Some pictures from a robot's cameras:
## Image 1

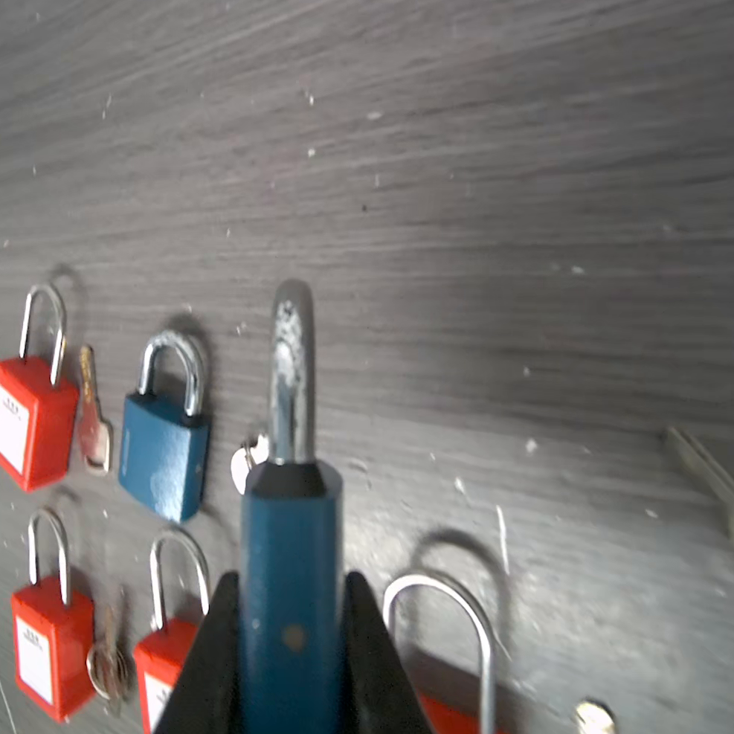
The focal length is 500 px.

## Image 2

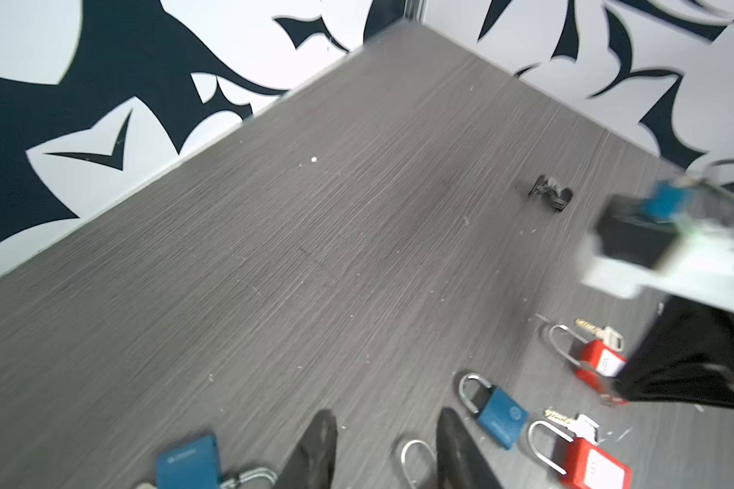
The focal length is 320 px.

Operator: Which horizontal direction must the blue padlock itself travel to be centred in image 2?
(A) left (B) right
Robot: (A) left
